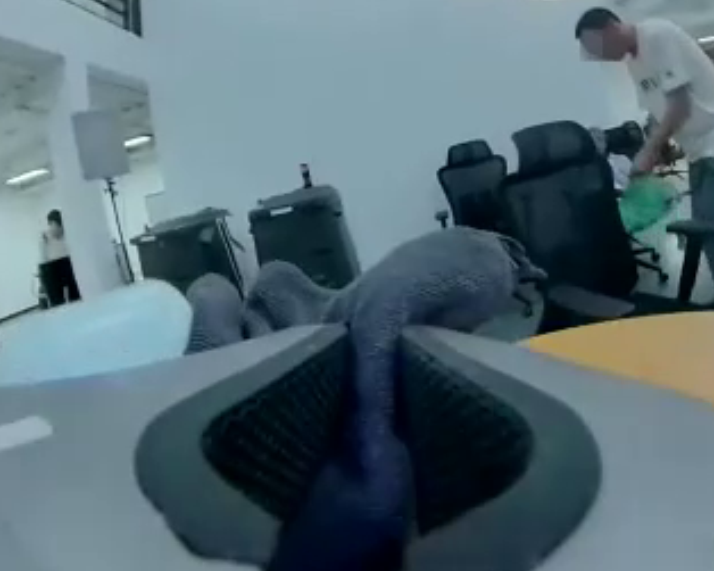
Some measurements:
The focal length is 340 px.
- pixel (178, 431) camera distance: 6 cm
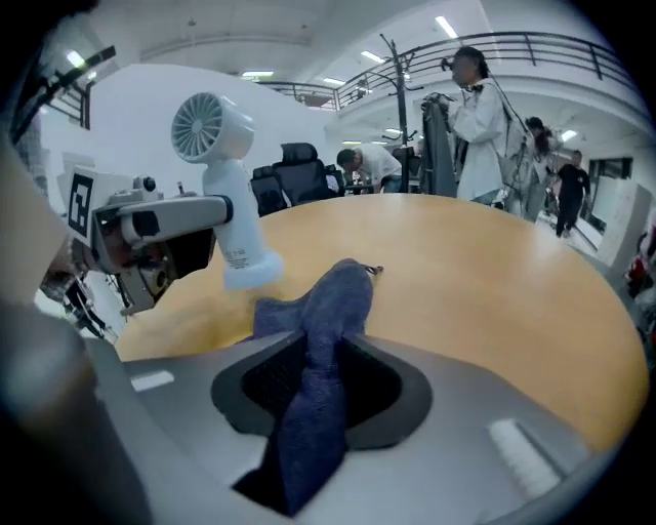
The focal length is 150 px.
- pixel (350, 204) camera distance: 51 cm
